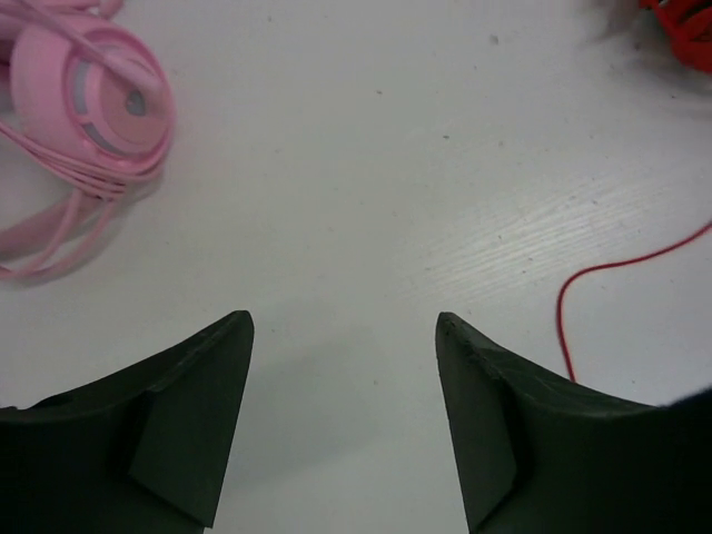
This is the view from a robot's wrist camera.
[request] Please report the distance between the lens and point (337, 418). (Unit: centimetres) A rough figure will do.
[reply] 32 centimeters.
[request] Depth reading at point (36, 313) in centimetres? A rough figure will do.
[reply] 34 centimeters.
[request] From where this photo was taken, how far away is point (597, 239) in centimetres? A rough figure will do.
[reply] 32 centimeters.
